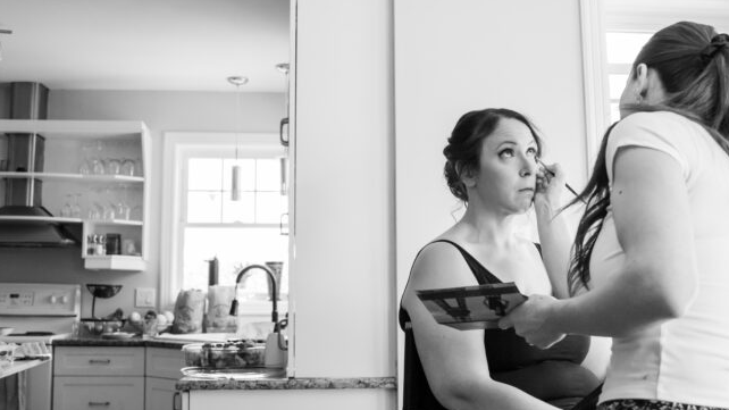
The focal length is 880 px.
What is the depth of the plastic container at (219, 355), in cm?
337.3
